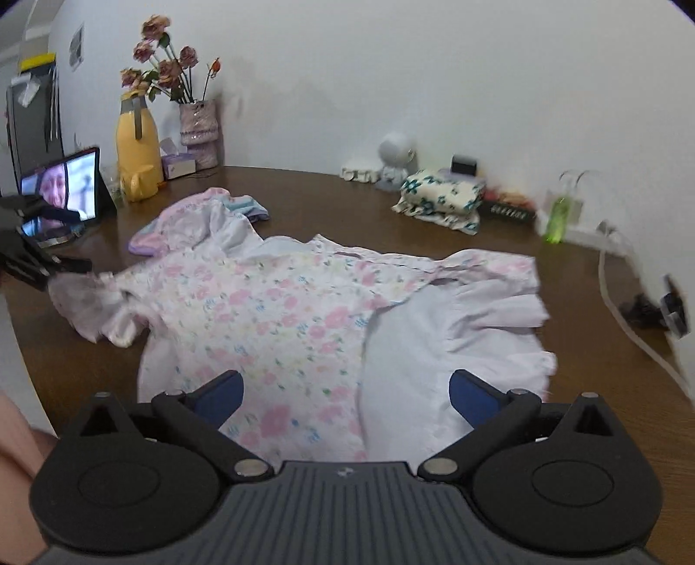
Operator: Which is nearer to us in this shot, the folded flower-print cloth at pixel column 439, row 198 or the pink garment at pixel column 182, row 221?
Robot: pink garment
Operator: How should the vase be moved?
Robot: Keep it upright and grip gently.
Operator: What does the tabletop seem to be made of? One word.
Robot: Wood
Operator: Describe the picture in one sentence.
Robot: A gripper faces a light garment with a pink floral print spread on a brown table, with a vase of flowers, a yellow jug, a lit screen and other small items around it.
